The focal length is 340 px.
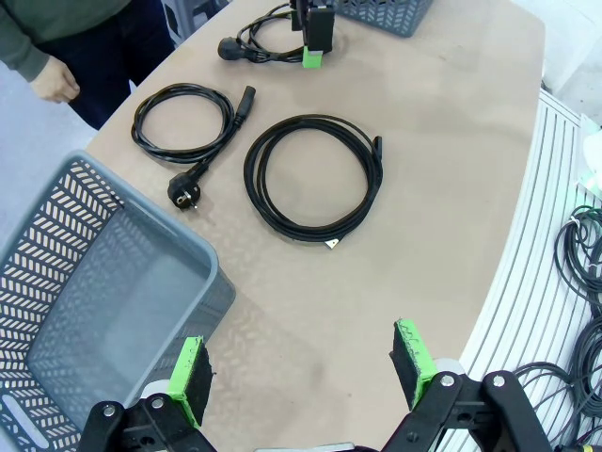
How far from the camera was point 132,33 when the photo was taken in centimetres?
59.7

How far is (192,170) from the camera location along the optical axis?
0.402 m

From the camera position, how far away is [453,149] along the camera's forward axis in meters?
0.433

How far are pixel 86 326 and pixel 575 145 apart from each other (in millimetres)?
1033

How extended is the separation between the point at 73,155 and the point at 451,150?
468 millimetres

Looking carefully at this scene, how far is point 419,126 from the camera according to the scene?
442 millimetres

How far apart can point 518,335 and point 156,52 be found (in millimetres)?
1018

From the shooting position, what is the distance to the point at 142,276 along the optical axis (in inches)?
14.93

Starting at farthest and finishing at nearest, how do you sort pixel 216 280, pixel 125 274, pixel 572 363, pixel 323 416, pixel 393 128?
1. pixel 572 363
2. pixel 393 128
3. pixel 125 274
4. pixel 323 416
5. pixel 216 280

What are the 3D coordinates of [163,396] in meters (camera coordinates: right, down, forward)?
(-0.045, 0.048, 0.092)

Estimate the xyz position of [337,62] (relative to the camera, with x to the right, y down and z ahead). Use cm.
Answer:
(4.7, -28.0, 47.4)

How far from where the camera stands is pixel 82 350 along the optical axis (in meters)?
0.349

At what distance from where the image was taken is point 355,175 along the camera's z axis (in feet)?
1.371

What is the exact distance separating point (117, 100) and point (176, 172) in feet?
1.657

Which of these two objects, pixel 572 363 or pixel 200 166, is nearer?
pixel 200 166

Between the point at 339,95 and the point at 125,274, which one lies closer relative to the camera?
the point at 125,274

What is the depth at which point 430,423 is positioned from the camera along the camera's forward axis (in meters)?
0.076

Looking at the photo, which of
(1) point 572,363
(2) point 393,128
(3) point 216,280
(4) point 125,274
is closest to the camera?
(3) point 216,280

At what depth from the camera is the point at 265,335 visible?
1.187 ft

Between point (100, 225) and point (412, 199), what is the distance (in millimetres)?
404

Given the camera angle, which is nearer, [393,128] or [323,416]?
[323,416]

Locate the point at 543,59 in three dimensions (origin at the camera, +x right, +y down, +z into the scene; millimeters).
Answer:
(494, -384, 511)

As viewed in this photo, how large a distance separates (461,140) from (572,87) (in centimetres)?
80.0
